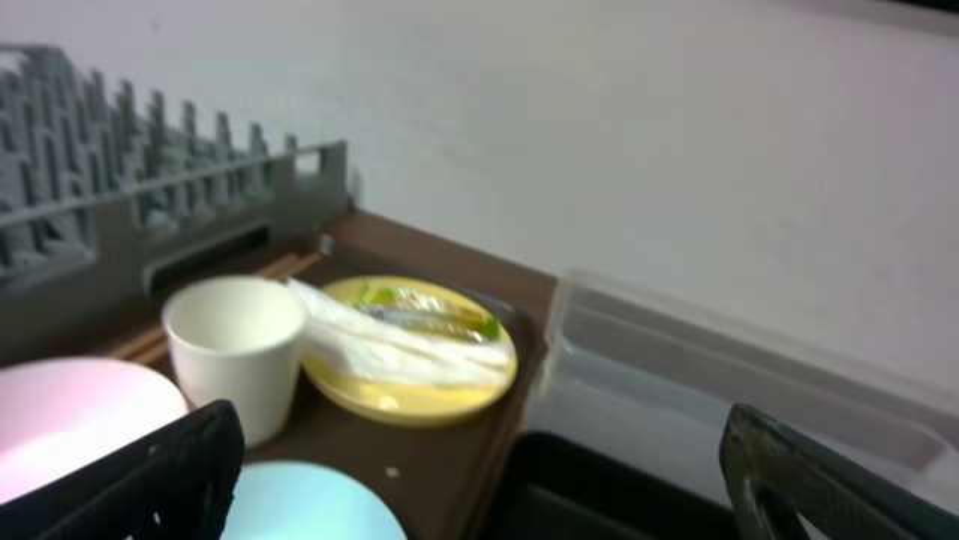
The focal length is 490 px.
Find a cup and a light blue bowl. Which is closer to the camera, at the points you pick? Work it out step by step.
Cup: at (234, 317), depth: about 30.6 cm
Light blue bowl: at (297, 500), depth: about 24.3 cm
Depths: 24.3 < 30.6
Closer to the camera: light blue bowl
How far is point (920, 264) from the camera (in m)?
0.503
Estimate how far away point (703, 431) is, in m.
0.290
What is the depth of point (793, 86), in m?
0.487
